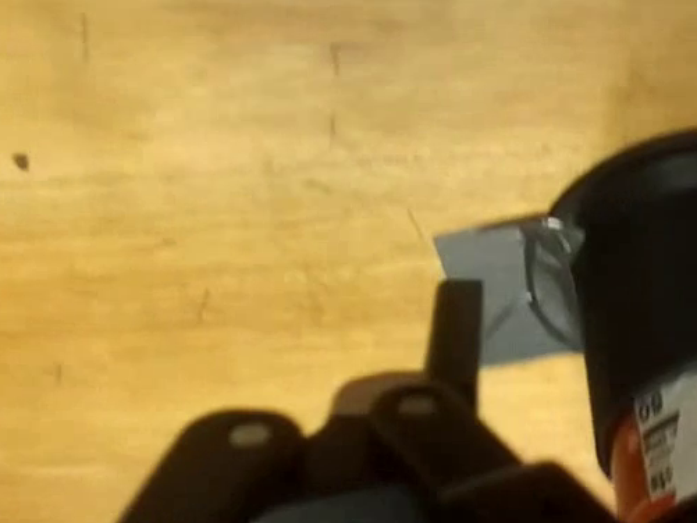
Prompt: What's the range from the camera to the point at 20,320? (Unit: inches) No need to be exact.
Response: 14 in

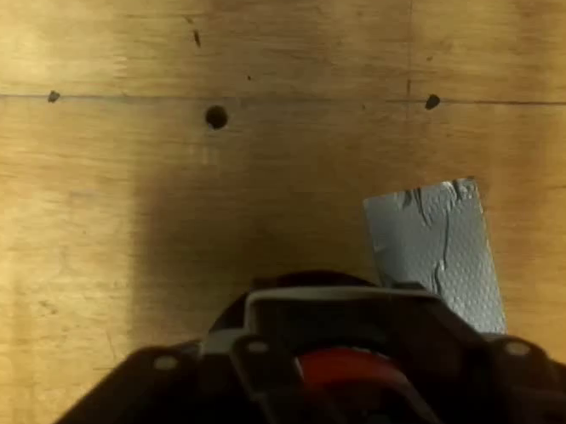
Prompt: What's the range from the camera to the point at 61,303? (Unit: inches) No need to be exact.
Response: 10 in

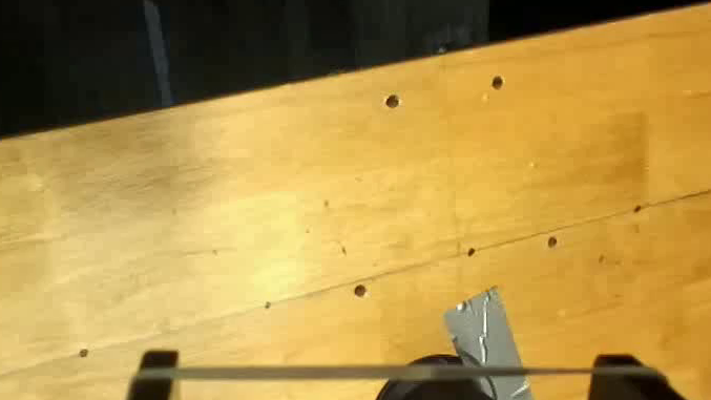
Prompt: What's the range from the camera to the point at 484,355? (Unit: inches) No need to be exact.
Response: 24 in

